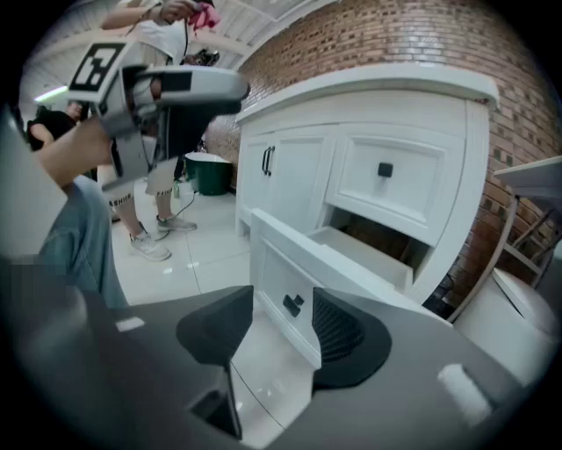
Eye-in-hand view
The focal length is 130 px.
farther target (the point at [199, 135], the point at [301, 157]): the point at [301, 157]
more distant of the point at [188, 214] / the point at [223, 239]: the point at [188, 214]
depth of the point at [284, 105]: 39.3 centimetres
